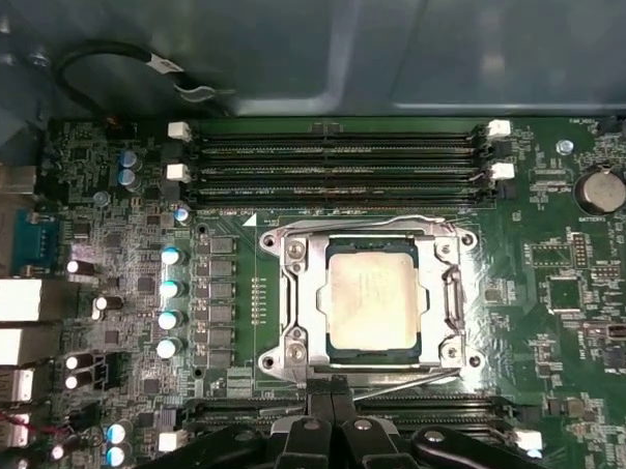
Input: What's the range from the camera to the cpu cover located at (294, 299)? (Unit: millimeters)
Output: Around 186 millimeters.
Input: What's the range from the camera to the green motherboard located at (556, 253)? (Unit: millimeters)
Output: Around 198 millimeters.
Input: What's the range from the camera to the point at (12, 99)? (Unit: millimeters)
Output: Around 146 millimeters.
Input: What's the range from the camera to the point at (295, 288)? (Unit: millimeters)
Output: Around 187 millimeters.
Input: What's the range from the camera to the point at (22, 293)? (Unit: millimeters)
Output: Around 160 millimeters.
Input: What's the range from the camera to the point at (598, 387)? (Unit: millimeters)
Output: Around 188 millimeters.
